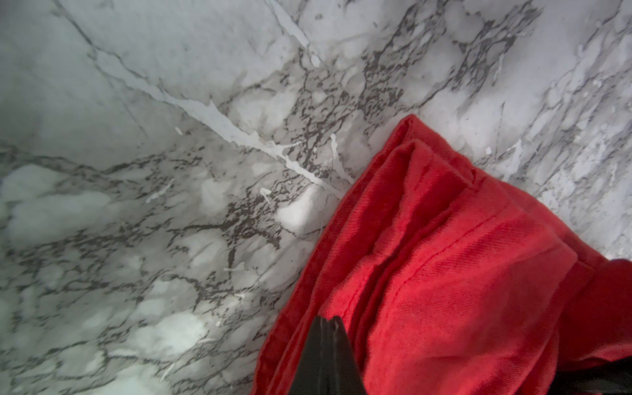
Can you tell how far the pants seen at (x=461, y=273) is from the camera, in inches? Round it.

About 5 inches

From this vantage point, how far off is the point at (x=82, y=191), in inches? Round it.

About 3 inches

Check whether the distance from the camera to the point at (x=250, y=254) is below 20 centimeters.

Yes

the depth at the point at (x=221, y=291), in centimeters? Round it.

About 11 centimeters

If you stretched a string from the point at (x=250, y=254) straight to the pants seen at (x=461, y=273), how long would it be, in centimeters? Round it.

About 12 centimeters

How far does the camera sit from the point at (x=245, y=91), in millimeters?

About 93 millimeters

